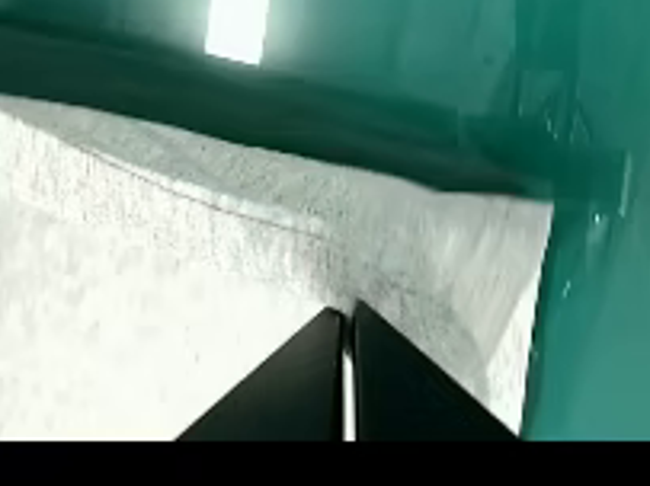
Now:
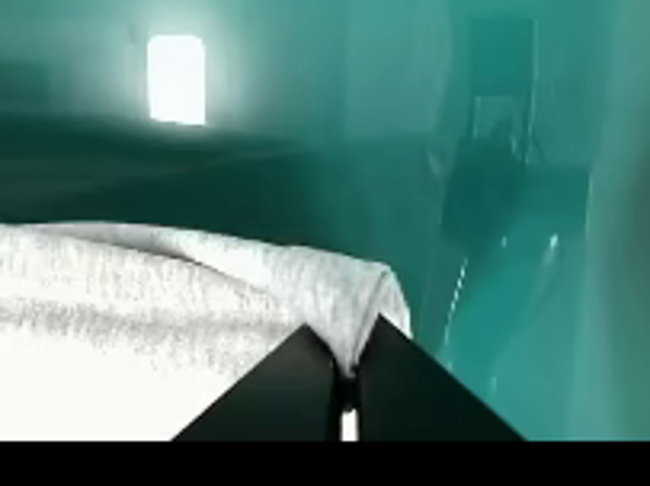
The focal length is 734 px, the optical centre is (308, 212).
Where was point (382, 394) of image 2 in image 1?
on the gripper
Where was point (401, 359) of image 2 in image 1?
on the gripper
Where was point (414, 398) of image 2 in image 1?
on the gripper
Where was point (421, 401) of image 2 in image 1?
on the gripper
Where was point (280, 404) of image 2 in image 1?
on the gripper
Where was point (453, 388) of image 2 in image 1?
on the gripper
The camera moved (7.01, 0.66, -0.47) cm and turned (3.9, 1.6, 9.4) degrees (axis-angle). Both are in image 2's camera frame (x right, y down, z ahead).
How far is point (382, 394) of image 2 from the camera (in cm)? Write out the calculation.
Match in image 1: it moves with the camera, so can't triangulate
Depth by eye ≈ 12.1 cm
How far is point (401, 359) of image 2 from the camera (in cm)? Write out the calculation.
Match in image 1: it moves with the camera, so can't triangulate
Depth by eye ≈ 13.3 cm
